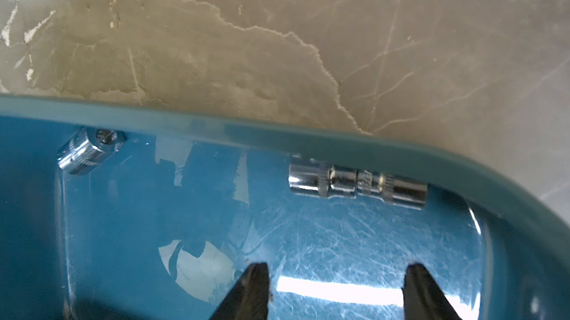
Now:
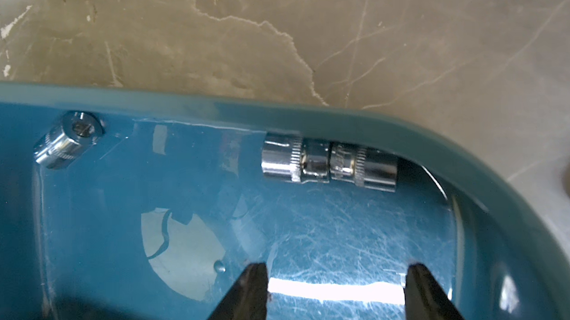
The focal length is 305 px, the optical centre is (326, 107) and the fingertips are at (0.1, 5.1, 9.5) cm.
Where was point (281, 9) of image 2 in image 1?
[307, 20]
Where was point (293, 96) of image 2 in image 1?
[318, 109]
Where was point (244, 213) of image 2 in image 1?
[265, 224]
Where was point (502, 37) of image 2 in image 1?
[536, 55]
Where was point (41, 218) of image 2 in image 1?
[62, 221]
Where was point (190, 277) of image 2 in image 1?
[209, 285]
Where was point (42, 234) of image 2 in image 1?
[63, 238]
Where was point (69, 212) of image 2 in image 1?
[89, 217]
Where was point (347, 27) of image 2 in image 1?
[375, 40]
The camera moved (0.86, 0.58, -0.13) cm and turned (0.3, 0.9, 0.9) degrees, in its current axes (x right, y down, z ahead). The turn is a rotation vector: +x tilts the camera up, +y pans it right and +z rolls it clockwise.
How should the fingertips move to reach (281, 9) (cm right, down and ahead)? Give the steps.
In image 1: (307, 20)
Lens distortion: small
With the camera's turn undone = (307, 20) rotated by (-0.3, -0.9, -0.9) degrees = (301, 22)
Parallax in x = 301 - 281 = 20 px
Pixels from centre = 301 - 326 = -25 px
Depth = (focal length * move right - pixels from centre * move ahead) / parallax = (305 * 0.86 - (-25) * (-0.13)) / 20 = (262.3 - 3.25) / 20 = 259.05 / 20 = 13.0 cm
Right of the camera: about -1.9 cm
Down from the camera: about -3.9 cm
Offset = (right, down, depth) - fingertips = (-1.9, -3.9, 13.0) - (0.1, 5.1, 9.5) = (-2.0, -9.0, 3.5) cm
Would closing now pinch that exact spot? no
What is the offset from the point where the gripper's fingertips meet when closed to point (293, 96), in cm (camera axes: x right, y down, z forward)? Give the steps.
In image 1: (318, 109)
Lens distortion: small
With the camera's turn undone = (318, 109) rotated by (-0.3, -0.9, -0.9) degrees = (313, 111)
Parallax in x = 313 - 293 = 20 px
Pixels from centre = 313 - 326 = -13 px
Depth = (focal length * move right - pixels from centre * move ahead) / parallax = (305 * 0.86 - (-13) * (-0.13)) / 20 = (262.3 - 1.69) / 20 = 260.61 / 20 = 13.0 cm
Right of the camera = (x - centre x) * depth / focal length = (293 - 326) * 13.0 / 305 = -1.4 cm
Down from the camera = (y - centre y) * depth / focal length = (96 - 107) * 13.0 / 305 = -0.5 cm
Offset = (right, down, depth) - fingertips = (-1.4, -0.5, 13.0) - (0.1, 5.1, 9.5) = (-1.5, -5.6, 3.5) cm
Would closing now pinch that exact spot? no
